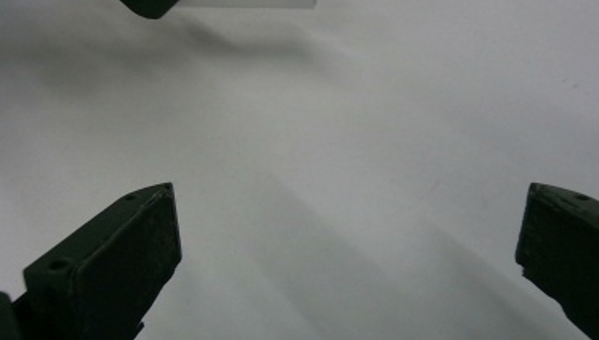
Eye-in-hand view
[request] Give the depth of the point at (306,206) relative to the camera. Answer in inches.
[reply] 5.3 inches.
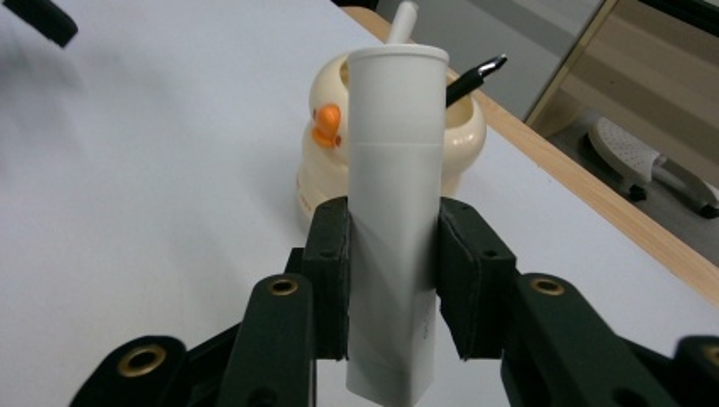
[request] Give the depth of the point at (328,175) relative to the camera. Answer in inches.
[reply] 8.1 inches.
